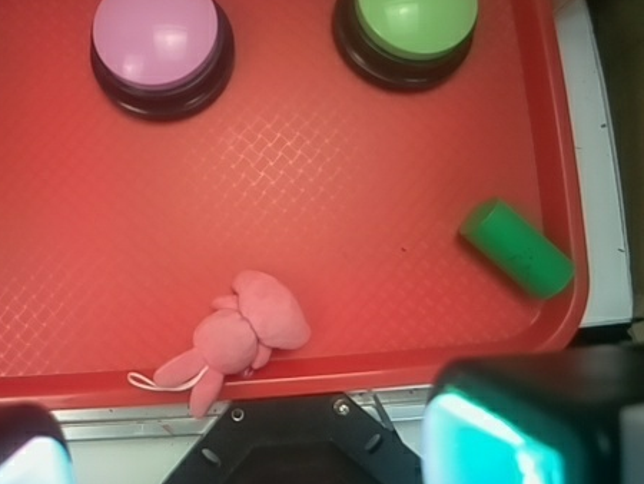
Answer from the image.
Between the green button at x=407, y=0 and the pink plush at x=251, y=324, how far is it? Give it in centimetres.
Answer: The 3D distance between the pink plush at x=251, y=324 and the green button at x=407, y=0 comes to 20.2 cm.
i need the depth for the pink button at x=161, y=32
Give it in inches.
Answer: The pink button at x=161, y=32 has a depth from the camera of 9.9 in.
